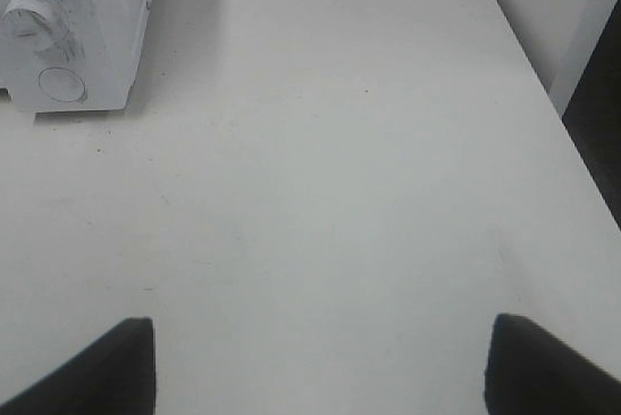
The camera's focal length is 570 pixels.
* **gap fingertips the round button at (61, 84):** 44.4 cm
